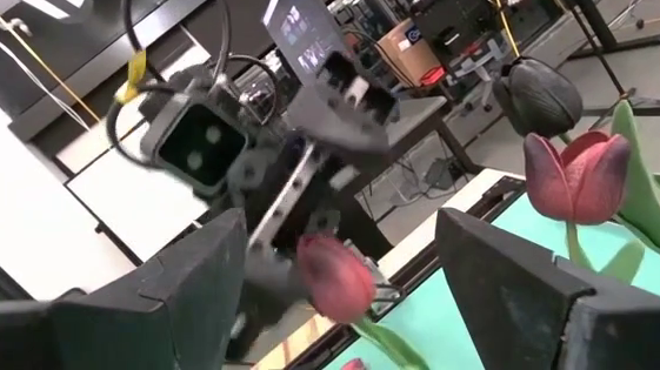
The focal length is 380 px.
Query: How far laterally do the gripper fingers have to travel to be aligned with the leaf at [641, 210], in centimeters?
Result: right: 15
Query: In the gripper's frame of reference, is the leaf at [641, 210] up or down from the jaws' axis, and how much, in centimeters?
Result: down: 4
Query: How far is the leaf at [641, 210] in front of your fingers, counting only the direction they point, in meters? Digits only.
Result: 0.07
